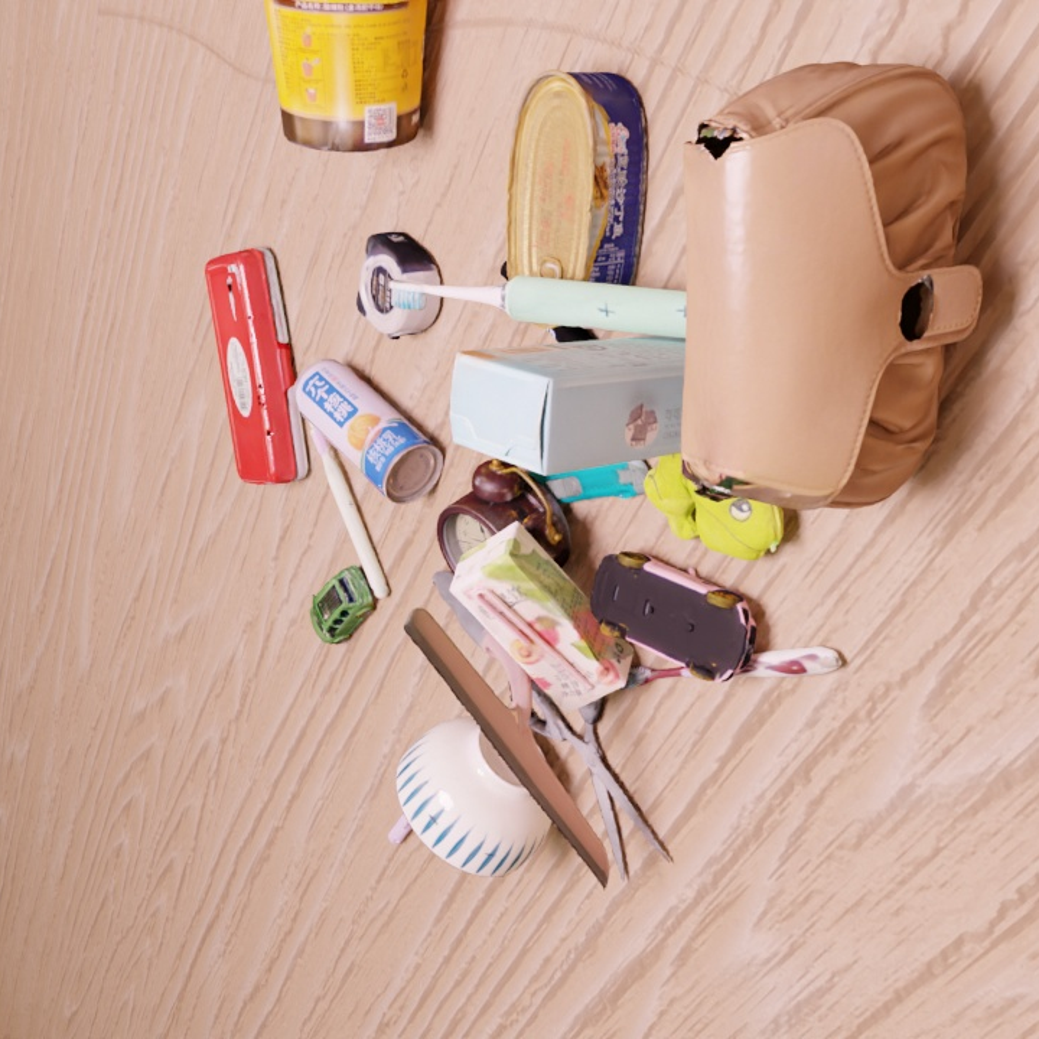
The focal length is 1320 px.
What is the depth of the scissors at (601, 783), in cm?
91.6
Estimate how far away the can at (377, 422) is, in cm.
101.0
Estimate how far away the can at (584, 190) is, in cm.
78.8
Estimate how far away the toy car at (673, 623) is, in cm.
80.4
